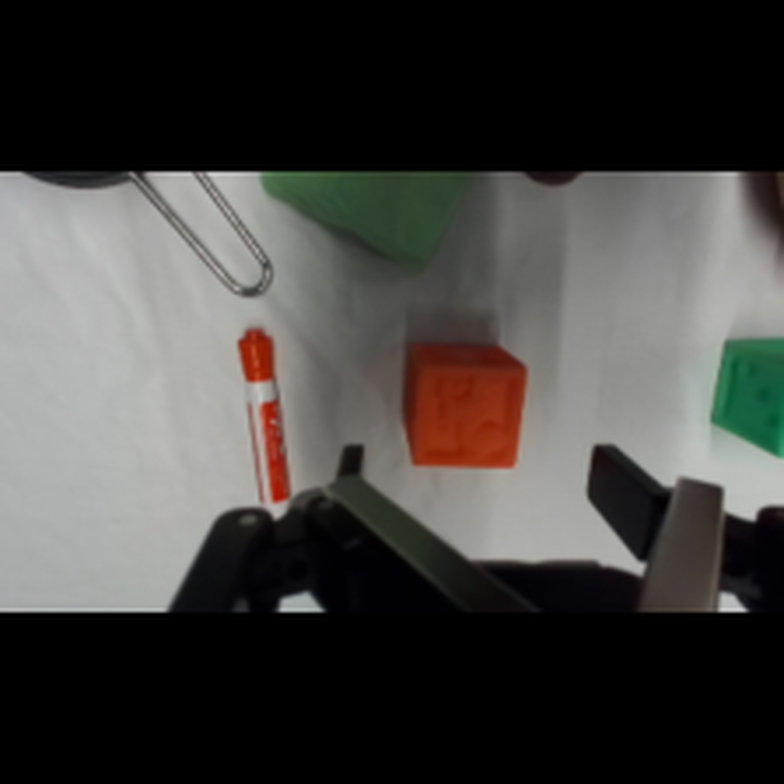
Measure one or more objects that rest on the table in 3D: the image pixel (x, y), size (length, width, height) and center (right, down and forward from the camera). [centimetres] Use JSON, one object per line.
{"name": "orange cube block", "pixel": [463, 404], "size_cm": [5.9, 5.9, 4.7], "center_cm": [3.7, 0.5, 23.9]}

